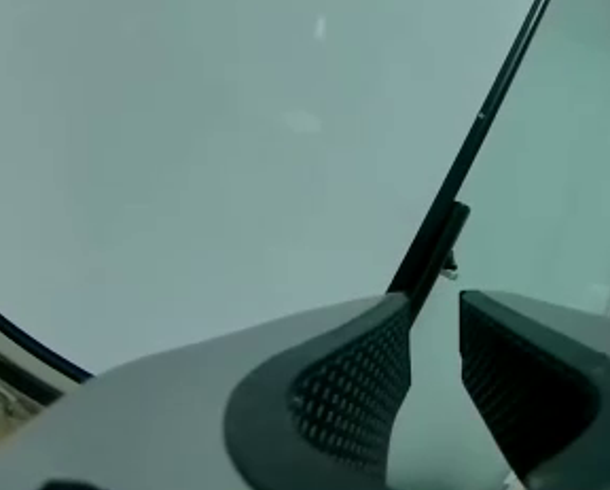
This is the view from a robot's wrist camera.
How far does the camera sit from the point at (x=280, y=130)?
roughly 25.7 centimetres
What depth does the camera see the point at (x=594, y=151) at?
roughly 73.3 centimetres
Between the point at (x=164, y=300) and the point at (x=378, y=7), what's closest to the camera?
the point at (x=378, y=7)
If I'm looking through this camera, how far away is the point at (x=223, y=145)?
roughly 25.8 centimetres
